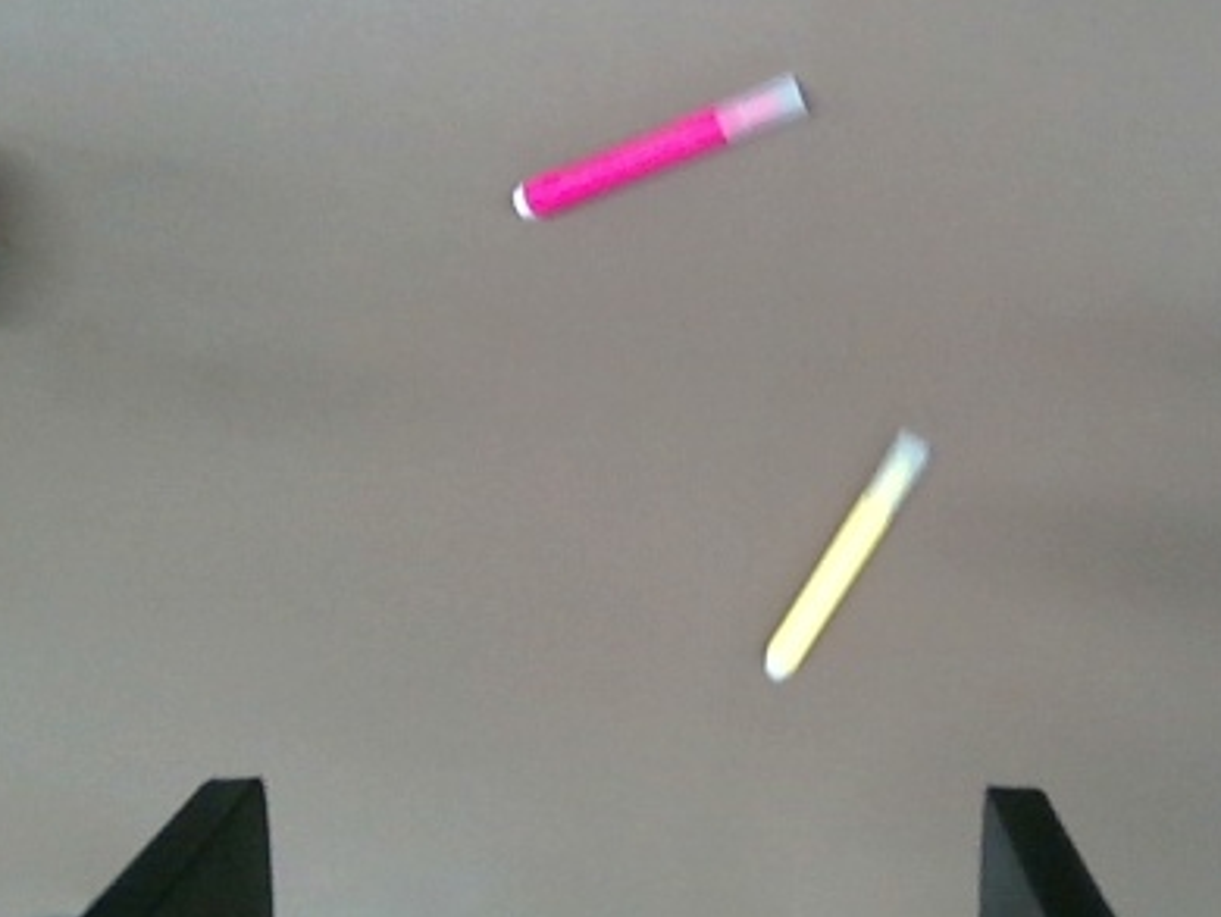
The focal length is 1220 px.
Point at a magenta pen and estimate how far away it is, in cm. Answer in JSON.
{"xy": [777, 104], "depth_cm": 51.3}
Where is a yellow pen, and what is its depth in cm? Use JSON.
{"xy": [903, 464], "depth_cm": 54.9}
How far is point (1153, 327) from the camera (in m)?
0.518
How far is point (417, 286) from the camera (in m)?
0.560
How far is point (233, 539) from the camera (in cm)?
61.0
